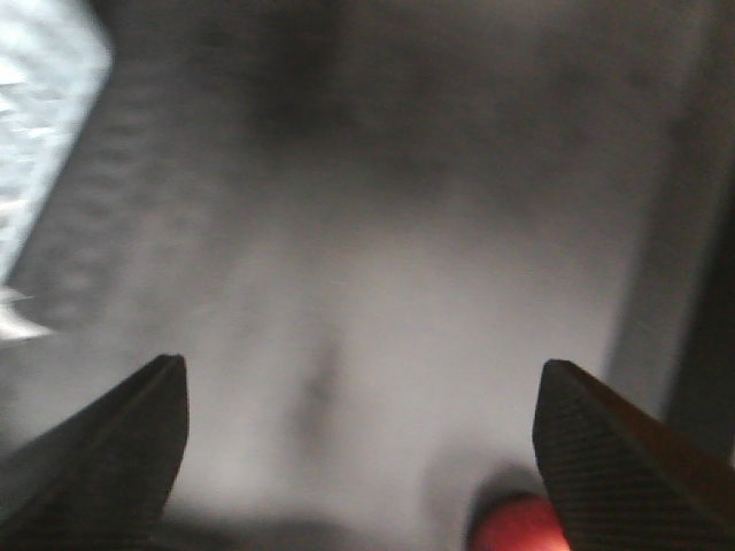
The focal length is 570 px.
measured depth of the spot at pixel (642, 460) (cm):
8.2
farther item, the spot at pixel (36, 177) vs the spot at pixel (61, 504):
spot at pixel (36, 177)
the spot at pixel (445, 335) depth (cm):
37.0
